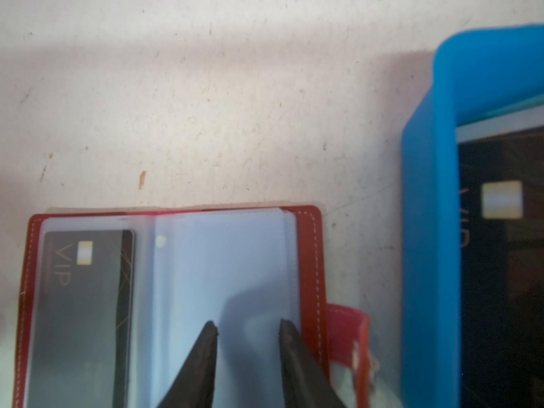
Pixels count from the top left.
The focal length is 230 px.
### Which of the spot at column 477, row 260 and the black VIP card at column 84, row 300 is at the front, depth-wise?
The spot at column 477, row 260.

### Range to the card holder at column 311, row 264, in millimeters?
Approximately 105mm.

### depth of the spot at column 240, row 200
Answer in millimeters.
Approximately 115mm.

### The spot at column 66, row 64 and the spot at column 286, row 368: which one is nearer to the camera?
The spot at column 286, row 368.

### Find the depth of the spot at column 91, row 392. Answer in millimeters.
Approximately 99mm.

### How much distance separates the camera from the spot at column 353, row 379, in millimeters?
Approximately 101mm.

